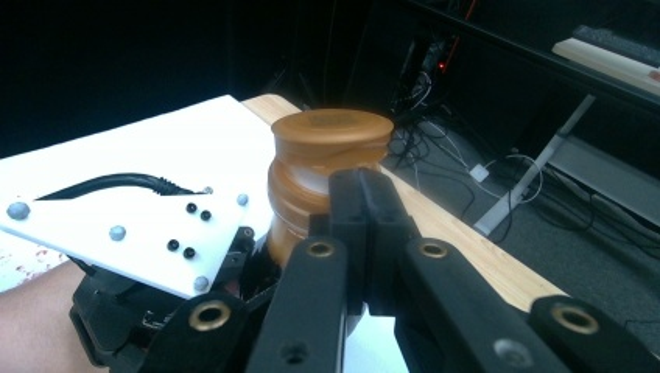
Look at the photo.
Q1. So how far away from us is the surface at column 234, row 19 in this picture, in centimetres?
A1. roughly 110.2 centimetres

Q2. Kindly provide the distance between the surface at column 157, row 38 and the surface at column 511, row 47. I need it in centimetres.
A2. roughly 95.6 centimetres

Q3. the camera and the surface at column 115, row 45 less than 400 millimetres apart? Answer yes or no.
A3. no

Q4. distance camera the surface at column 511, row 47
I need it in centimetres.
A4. roughly 85.7 centimetres

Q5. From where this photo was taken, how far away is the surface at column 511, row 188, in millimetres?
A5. roughly 1615 millimetres

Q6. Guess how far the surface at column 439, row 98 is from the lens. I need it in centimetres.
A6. roughly 192.8 centimetres

